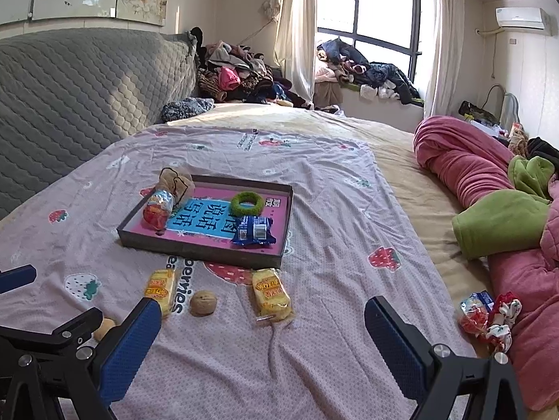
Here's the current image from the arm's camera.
Please tell me whether the dark tray at (203, 253) or the yellow pack at (271, 294) is farther from the camera. -> the dark tray
I need the width of the yellow pack at (271, 294). (in inches) -> approx. 1.6 in
I'm wondering how far the dark tray at (203, 253) is from the yellow pack at (271, 294). (in inches) -> approx. 5.5 in
